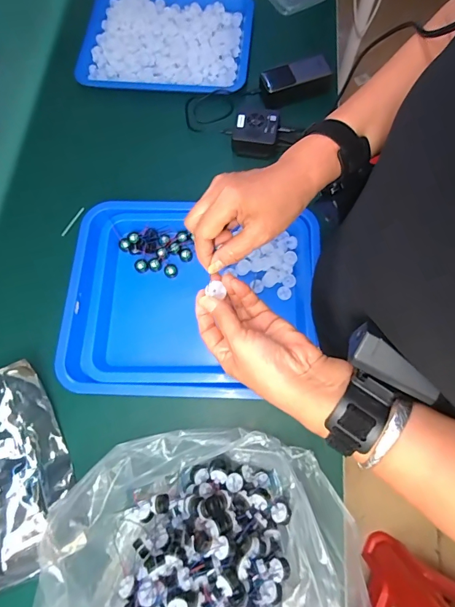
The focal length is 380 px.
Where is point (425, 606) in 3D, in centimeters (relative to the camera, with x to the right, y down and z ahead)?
(46.8, 69.8, 97.6)

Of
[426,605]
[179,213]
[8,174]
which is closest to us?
[179,213]

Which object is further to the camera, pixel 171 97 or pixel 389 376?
pixel 171 97

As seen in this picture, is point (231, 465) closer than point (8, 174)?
Yes

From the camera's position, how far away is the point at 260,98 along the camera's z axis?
0.685 meters

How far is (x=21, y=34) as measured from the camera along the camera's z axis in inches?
28.75

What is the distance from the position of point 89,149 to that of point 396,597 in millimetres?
1238

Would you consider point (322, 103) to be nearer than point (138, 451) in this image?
No

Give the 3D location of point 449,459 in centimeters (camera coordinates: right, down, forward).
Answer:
(15.1, 10.3, 26.9)

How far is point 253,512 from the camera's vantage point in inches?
19.68

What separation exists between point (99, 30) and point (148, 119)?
224mm

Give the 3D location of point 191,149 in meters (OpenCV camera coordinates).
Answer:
(-0.065, -0.291, 0.687)

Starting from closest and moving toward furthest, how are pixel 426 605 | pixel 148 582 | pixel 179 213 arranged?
pixel 148 582 → pixel 179 213 → pixel 426 605

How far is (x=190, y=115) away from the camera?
2.251ft

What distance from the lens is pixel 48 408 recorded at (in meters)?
0.574

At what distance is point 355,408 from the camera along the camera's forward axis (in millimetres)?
288

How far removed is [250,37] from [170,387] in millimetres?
684

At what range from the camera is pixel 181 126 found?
27.06 inches

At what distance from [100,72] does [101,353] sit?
1.763 ft

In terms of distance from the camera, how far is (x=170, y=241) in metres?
0.616

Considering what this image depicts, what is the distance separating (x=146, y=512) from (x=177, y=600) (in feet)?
0.328

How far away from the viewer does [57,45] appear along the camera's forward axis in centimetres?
75.5

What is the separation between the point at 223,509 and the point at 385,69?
51.7 centimetres
